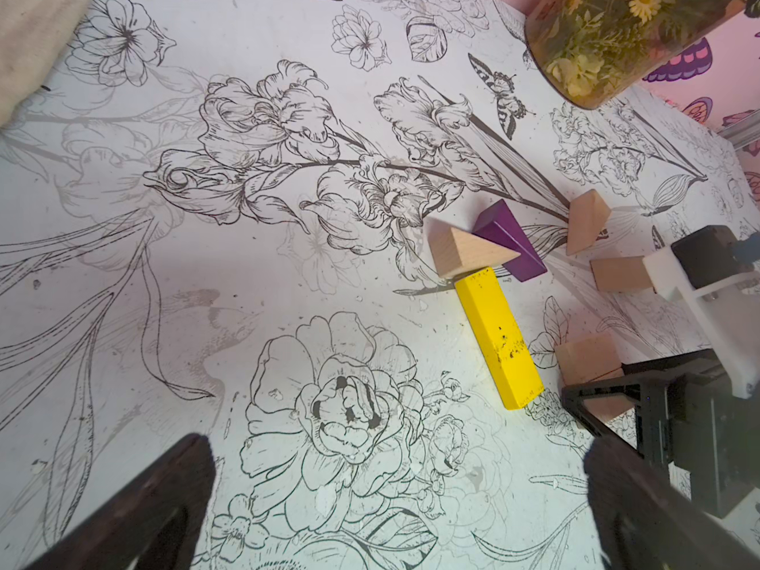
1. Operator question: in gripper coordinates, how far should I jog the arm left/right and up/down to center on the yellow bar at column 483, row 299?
5.9 cm right; 7.4 cm down
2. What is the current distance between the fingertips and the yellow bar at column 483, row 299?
19.2 cm
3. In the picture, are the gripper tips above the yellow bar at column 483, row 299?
no
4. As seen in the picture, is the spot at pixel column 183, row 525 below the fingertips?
yes
